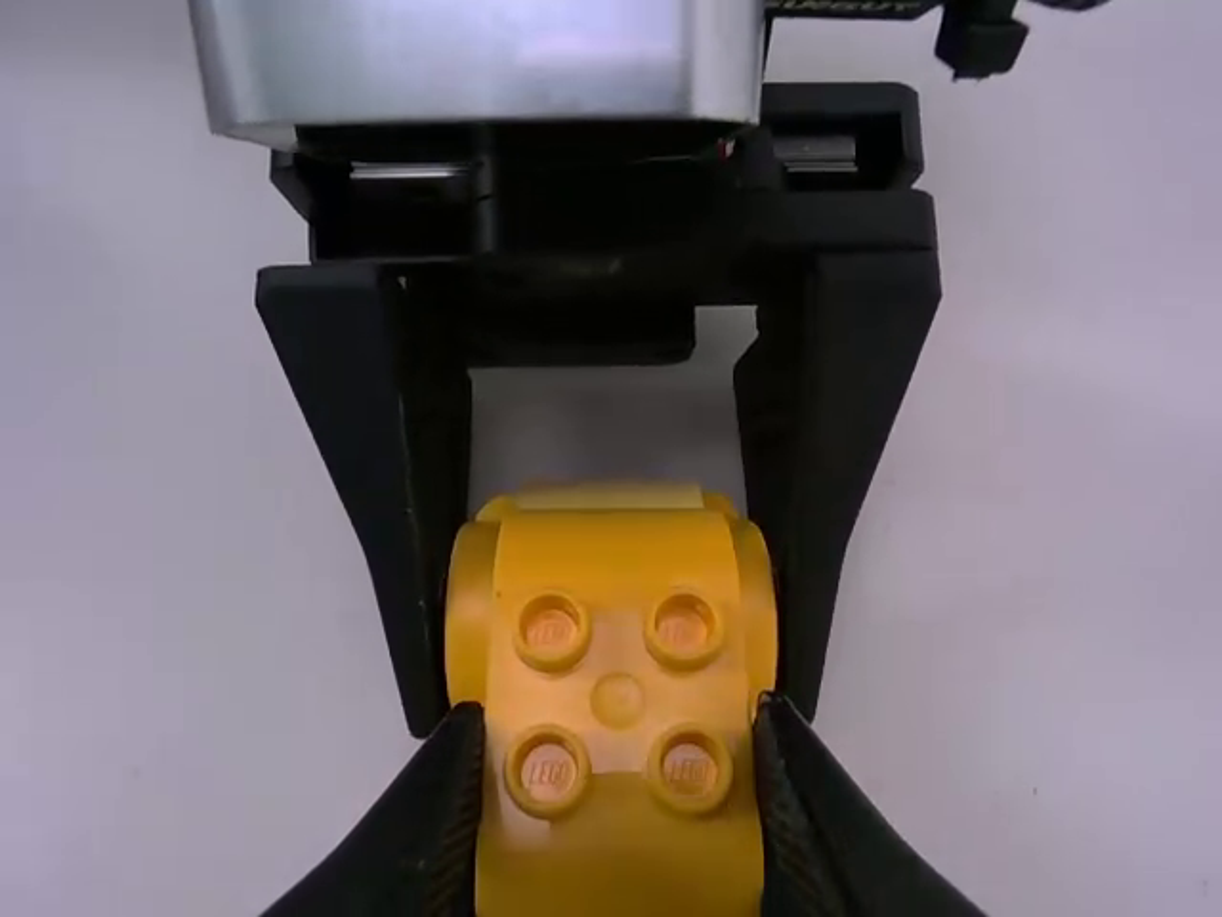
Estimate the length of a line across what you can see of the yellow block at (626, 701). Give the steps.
Actual span ~ 3.8 cm
Opposite edges: (451, 701), (755, 701)
Span in the image = 755 - 451 = 304 px
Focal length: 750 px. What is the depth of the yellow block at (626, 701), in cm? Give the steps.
Distance from the camera = focal length * actual span / span in the image = 750 * 3.8 / 304 = 9.4 cm
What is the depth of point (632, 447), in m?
0.172
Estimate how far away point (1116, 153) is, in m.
0.221
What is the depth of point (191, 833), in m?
0.133
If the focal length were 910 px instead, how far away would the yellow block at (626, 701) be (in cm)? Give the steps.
Distance from the camera = focal length * actual span / span in the image = 910 * 3.8 / 304 = 11.4 cm
